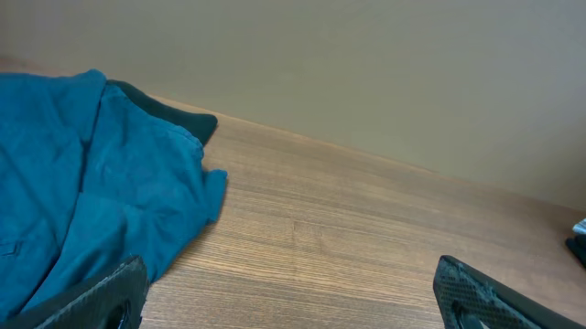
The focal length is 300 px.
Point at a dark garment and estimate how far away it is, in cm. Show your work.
Location: (200, 123)
Endpoints: (122, 81), (213, 132)
Span in pixels = sqrt((213 - 122)**2 + (132 - 81)**2) = 104 px
Actual span ~ 18.8 cm
Depth = focal length * actual span / span in pixels = 300 * 18.8 / 104 = 54.2 cm
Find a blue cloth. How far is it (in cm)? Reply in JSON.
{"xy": [111, 196], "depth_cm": 30.7}
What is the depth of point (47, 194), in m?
0.274
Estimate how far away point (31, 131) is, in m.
0.320
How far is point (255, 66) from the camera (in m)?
0.554
